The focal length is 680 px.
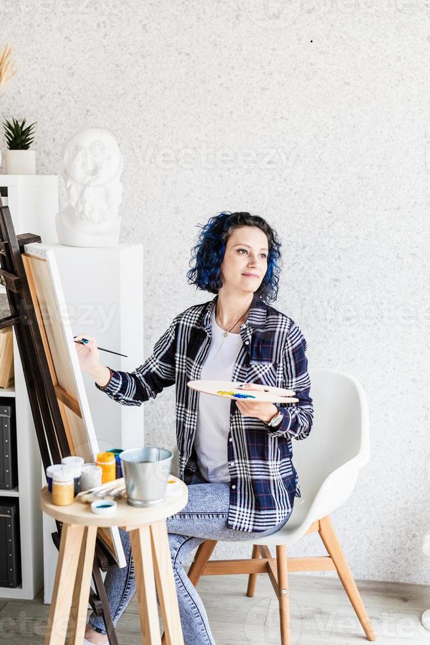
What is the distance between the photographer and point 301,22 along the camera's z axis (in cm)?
243

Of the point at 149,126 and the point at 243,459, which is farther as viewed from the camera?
the point at 149,126

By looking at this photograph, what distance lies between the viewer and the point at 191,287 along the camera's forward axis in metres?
2.62

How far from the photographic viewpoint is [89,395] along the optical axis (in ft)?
7.59

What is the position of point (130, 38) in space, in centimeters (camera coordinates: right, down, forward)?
(-31, -105, 252)

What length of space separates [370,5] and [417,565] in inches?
82.0

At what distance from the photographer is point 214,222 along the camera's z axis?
7.17ft

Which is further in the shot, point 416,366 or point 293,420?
point 416,366

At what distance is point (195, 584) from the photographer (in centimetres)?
225

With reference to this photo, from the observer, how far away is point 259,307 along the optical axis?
2.12 meters

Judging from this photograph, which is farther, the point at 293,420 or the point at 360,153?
the point at 360,153

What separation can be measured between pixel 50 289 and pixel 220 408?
0.78 metres

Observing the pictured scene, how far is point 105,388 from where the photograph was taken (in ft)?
6.92

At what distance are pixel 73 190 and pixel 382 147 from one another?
1106 mm

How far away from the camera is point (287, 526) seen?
211 centimetres

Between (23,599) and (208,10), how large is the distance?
2.25 m

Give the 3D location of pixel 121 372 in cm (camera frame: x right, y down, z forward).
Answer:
(-30, 16, 216)

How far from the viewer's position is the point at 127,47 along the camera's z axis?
2.53 metres

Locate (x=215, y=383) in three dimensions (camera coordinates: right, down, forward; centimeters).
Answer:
(0, 17, 191)

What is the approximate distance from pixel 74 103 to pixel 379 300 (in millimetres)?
1366

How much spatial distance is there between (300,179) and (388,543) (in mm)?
1438
